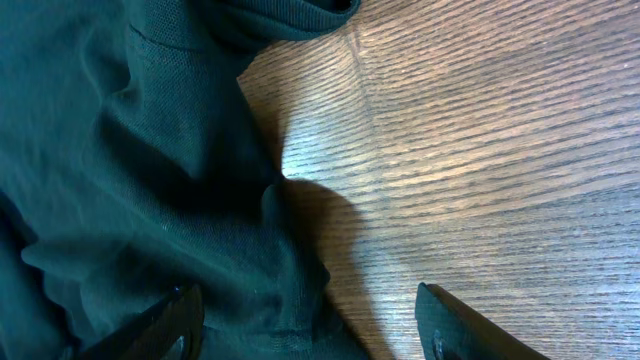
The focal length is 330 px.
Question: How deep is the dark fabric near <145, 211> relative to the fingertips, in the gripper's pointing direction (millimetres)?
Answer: 46mm

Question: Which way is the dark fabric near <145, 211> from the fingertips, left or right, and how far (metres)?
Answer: 0.072m to the left

